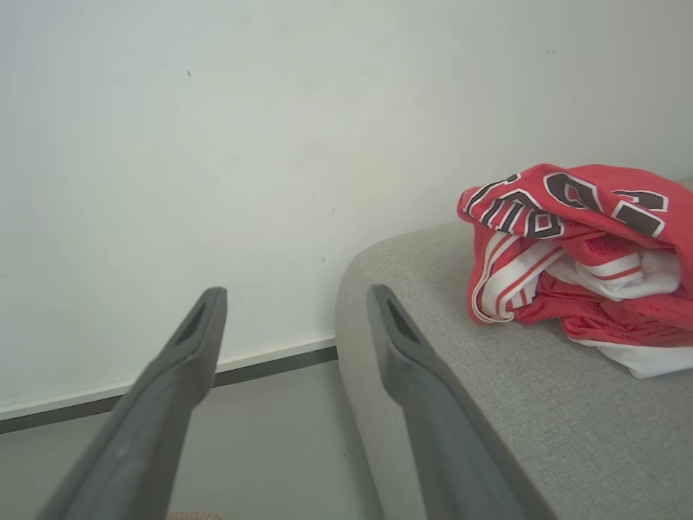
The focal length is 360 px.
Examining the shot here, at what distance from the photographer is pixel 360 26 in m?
0.536

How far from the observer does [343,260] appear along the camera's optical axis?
68.8cm

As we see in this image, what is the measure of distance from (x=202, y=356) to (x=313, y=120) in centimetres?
54.6

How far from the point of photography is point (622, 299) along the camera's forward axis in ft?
0.884

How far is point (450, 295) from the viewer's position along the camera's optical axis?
401 millimetres

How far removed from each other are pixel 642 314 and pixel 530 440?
0.121 m

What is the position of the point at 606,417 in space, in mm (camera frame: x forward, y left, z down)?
(250, -181, 110)

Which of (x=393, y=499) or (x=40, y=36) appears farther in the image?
(x=40, y=36)

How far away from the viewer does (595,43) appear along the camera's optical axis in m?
0.624

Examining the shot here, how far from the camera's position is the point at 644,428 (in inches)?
9.37

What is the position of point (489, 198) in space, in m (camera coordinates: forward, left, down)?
(0.296, -0.113, -0.048)

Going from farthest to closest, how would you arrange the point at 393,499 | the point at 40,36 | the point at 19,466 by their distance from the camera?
the point at 19,466 > the point at 40,36 > the point at 393,499

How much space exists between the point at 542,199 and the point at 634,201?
0.053m

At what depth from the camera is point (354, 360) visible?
0.462 metres

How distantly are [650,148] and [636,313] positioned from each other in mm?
660

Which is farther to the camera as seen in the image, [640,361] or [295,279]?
[295,279]

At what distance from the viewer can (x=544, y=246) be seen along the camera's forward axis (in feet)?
0.979

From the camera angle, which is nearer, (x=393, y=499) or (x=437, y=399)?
(x=437, y=399)

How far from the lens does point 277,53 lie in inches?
20.56

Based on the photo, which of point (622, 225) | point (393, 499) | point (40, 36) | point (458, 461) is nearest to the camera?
point (458, 461)

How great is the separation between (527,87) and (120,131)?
654 millimetres

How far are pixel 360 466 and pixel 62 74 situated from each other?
74.7cm

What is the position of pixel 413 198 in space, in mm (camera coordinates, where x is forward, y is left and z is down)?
(671, -121, -111)
